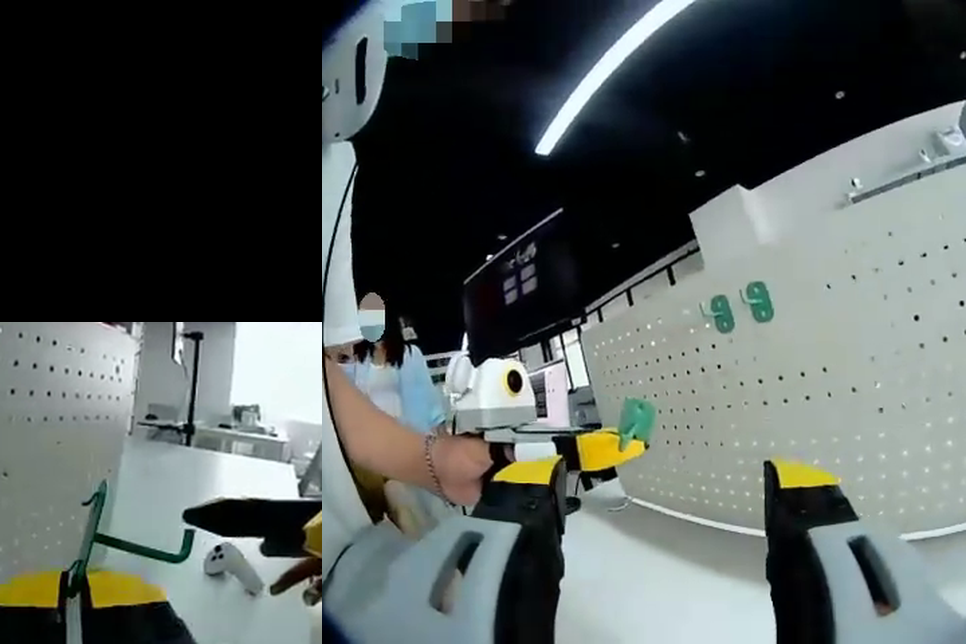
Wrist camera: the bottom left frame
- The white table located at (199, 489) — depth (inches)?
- Roughly 45.9 in from the viewpoint.
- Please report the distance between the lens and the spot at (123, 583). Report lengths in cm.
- About 9.9 cm.
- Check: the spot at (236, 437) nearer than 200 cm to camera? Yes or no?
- No.
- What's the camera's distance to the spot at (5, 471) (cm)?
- Roughly 28.9 cm.
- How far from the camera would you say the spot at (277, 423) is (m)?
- Maybe 5.257 m.
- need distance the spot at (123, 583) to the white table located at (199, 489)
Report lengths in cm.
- Straight line: 107.6 cm.
